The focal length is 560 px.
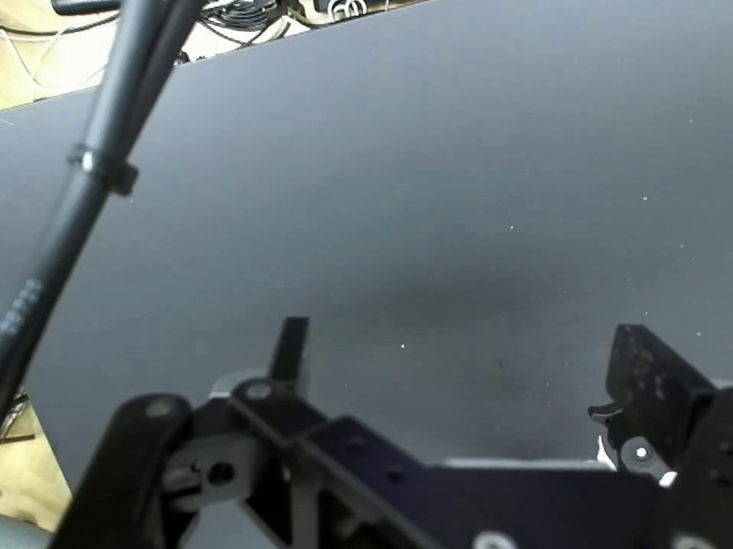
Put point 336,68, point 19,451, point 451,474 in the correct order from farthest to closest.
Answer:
1. point 19,451
2. point 336,68
3. point 451,474

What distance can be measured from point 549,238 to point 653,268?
105 mm

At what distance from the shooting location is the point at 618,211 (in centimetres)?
52.9

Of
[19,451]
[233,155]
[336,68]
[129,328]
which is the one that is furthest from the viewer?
[19,451]

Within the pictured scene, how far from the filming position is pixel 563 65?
1.618 feet

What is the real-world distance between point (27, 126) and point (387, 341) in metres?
0.42

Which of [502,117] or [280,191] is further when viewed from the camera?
[280,191]

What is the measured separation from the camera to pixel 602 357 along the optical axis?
57.8 cm

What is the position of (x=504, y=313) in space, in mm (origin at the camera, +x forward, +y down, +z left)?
(572, 40, -140)

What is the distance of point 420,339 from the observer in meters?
0.59

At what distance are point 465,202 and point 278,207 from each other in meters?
0.18

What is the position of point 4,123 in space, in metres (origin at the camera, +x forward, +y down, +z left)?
(0.550, -0.149, 0.359)

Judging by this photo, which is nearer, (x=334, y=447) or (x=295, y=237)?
(x=334, y=447)

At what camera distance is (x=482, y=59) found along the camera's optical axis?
0.50 meters

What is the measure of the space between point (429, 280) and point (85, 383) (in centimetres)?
41.4

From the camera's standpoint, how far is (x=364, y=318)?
58.7 centimetres

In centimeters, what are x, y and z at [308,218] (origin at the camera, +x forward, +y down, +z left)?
(55.7, -5.6, 5.8)

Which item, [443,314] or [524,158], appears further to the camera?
[443,314]

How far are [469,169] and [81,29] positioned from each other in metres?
1.38

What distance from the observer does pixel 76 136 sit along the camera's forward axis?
1.799ft

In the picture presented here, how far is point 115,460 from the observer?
0.09 m

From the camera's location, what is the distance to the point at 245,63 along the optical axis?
51.4 centimetres

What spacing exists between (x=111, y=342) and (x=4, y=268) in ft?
0.45
